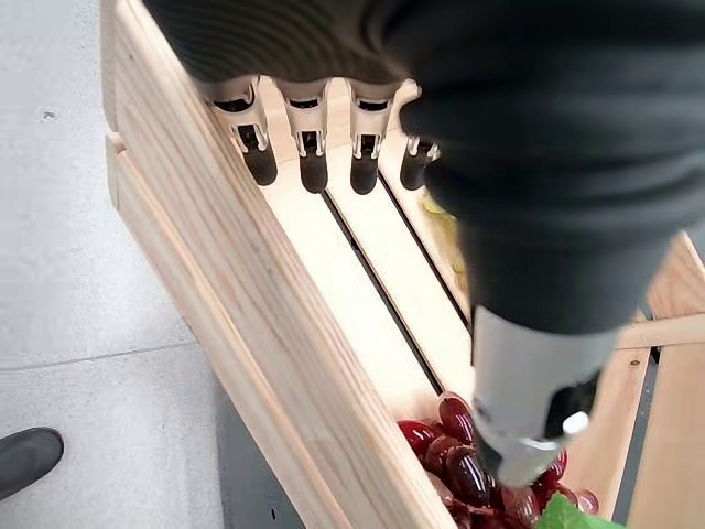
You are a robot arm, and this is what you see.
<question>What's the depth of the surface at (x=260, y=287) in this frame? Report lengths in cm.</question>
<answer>10.2 cm</answer>
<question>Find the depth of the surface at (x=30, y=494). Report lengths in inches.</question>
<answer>19.4 in</answer>
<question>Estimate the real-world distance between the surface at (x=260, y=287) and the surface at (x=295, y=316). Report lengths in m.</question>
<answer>0.018 m</answer>
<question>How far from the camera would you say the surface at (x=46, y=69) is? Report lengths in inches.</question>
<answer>24.1 in</answer>
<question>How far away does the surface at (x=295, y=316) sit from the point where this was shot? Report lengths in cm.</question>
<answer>9.2 cm</answer>
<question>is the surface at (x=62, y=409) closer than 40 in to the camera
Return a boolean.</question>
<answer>true</answer>
